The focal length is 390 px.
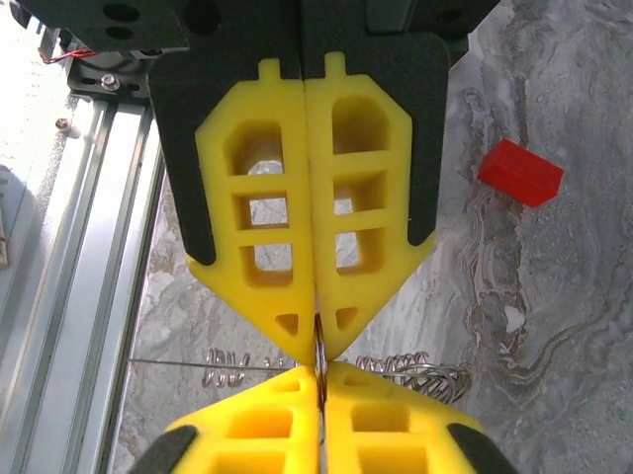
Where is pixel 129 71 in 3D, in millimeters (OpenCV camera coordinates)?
(-160, -141, 324)

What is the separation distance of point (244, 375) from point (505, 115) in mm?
340

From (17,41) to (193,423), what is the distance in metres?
0.400

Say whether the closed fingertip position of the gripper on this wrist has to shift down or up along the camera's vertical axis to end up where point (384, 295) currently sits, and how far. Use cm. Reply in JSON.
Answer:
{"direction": "up", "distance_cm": 2.3}

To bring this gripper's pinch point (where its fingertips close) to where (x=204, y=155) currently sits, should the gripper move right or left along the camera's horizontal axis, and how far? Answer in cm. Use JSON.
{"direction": "left", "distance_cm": 2.2}

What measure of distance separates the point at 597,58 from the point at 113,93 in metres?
0.496

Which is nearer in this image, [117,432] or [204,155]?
[204,155]

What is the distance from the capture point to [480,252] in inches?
12.94

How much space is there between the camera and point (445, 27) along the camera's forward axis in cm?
9.6

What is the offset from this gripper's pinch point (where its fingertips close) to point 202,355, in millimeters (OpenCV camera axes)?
(-83, 48, 178)

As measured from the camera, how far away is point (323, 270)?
0.080m

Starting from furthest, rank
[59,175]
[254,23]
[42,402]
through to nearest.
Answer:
[59,175] > [42,402] > [254,23]

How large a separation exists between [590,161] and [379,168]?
40.3 cm

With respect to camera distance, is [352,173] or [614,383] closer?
[352,173]

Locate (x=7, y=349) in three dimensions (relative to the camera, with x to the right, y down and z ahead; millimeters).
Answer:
(-207, 75, 255)

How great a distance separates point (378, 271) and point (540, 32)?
474 mm

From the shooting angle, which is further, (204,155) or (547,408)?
(547,408)

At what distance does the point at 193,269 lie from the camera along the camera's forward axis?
0.078 metres

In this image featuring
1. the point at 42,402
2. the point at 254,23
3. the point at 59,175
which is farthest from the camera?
the point at 59,175

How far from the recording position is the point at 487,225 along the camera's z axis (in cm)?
33.8

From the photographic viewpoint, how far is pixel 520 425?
0.951ft

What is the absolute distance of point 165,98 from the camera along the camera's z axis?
66 millimetres

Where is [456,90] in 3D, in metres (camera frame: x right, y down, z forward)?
(0.137, -0.145, 0.379)

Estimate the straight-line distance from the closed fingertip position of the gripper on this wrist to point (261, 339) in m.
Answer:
0.196

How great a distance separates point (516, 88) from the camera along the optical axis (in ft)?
1.286

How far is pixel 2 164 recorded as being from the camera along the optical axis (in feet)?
0.954

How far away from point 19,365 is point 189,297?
0.115 metres
